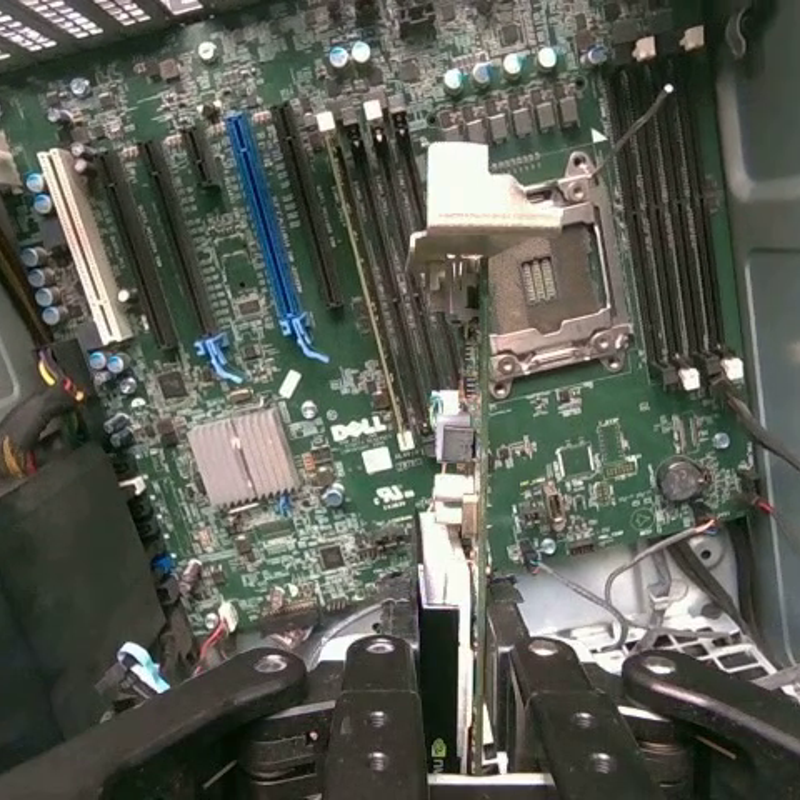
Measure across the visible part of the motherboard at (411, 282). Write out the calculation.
Actual size ≈ 30.6 cm
Opposite edges: (90, 366), (724, 202)
Size in the image = √((724 − 90)² + (366 − 202)²) = 655 px
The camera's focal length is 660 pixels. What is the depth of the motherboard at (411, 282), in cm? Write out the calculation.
Depth = focal length × actual size ÷ size in the image = 660 × 30.6 ÷ 655 = 30.8 cm
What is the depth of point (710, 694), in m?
0.094
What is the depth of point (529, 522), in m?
0.335
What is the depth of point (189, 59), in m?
0.284
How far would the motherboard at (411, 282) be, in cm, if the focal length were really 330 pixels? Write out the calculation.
Depth = focal length × actual size ÷ size in the image = 330 × 30.6 ÷ 655 = 15.4 cm
